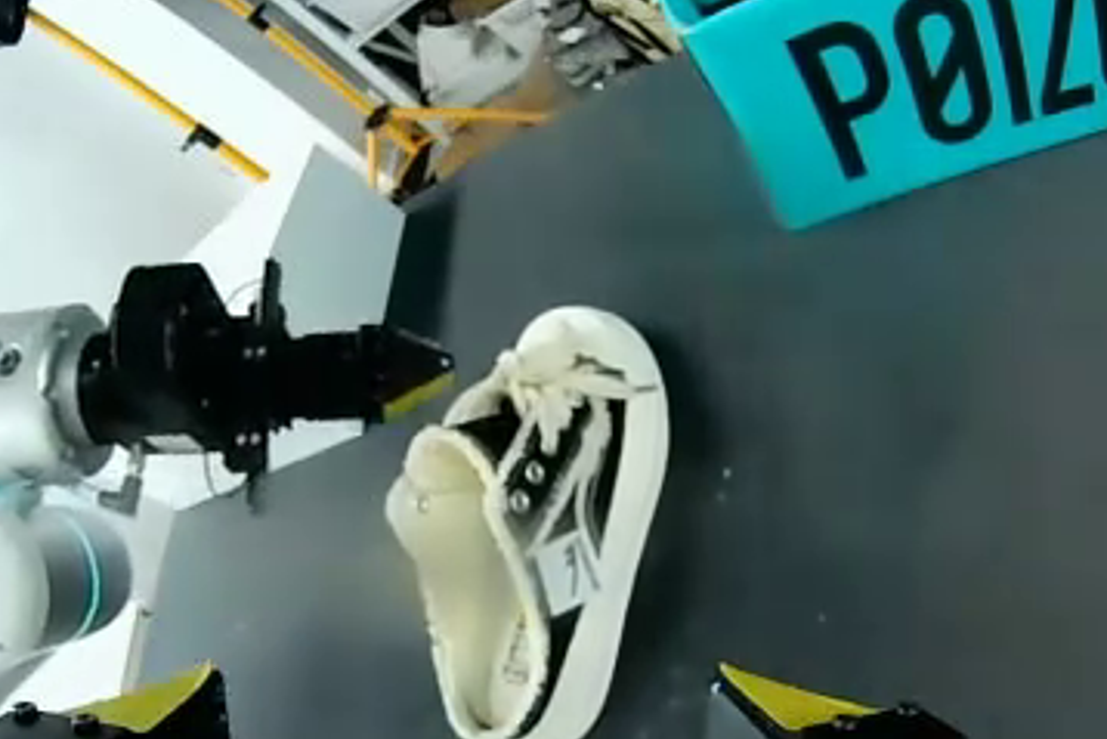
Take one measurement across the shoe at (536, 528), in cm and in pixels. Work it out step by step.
Physical size ≈ 13.0 cm
Endpoints: (389, 490), (637, 555)
Size in pixels = sqrt((637 - 389)^2 + (555 - 490)^2) = 256 px
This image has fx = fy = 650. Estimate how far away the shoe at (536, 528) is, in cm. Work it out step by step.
Distance from the camera = focal length * physical size / size in pixels = 650 * 13.0 / 256 = 33.0 cm
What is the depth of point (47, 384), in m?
0.271
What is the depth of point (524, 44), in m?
2.004
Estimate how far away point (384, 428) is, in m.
0.556
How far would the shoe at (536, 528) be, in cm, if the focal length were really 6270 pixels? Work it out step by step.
Distance from the camera = focal length * physical size / size in pixels = 6270 * 13.0 / 256 = 318.4 cm
